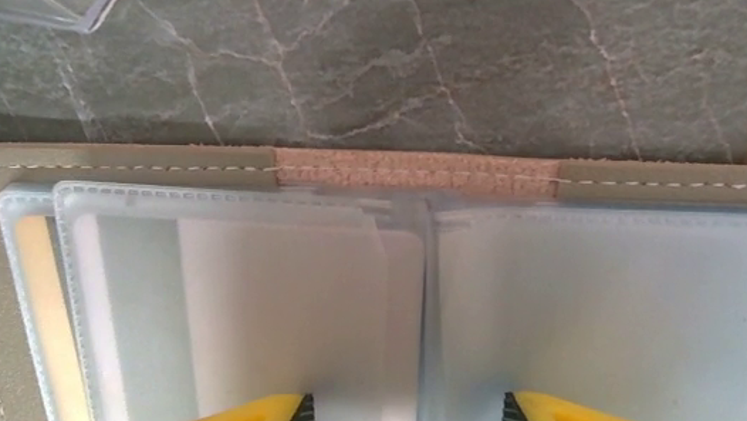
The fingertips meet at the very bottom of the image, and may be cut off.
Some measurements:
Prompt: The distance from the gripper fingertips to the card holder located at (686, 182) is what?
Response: 0.058 meters, roughly.

